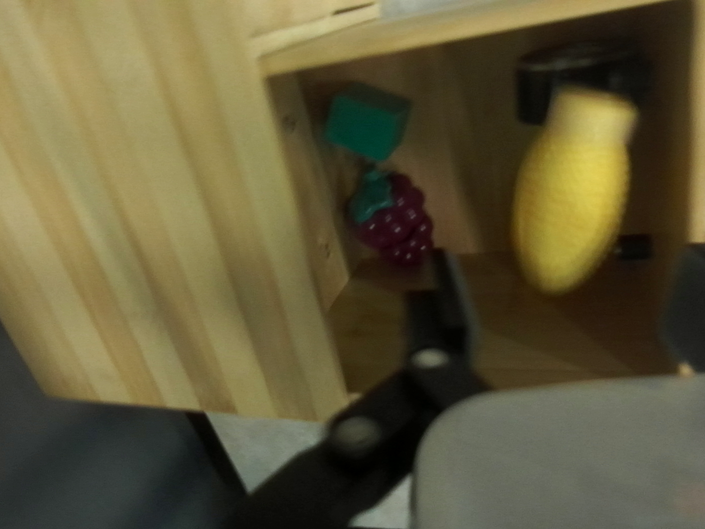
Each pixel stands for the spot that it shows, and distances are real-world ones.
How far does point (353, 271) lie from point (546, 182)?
146 mm

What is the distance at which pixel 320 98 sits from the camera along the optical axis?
315 mm

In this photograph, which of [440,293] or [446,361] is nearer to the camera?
[446,361]

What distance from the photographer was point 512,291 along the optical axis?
0.293 m

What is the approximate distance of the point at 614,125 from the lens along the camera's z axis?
23.1cm

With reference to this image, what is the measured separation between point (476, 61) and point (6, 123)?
227mm

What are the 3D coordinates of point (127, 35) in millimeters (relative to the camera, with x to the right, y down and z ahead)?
(-77, -78, 184)

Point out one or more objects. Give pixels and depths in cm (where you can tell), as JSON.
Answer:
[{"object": "teal block", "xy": [367, 122], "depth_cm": 28.2}, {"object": "open drawer", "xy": [697, 149]}]

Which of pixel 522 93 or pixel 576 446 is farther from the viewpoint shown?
pixel 522 93

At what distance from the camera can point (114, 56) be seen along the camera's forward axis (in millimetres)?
190

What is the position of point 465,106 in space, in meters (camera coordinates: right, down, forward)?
(0.066, -0.092, 0.304)

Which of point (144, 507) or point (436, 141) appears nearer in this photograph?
point (436, 141)

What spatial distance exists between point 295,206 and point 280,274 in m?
0.031

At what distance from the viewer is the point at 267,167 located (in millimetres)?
191

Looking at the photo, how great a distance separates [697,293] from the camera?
121mm

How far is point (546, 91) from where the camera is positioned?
0.246 meters

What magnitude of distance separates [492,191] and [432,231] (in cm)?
4.7

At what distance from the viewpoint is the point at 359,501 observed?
0.091m
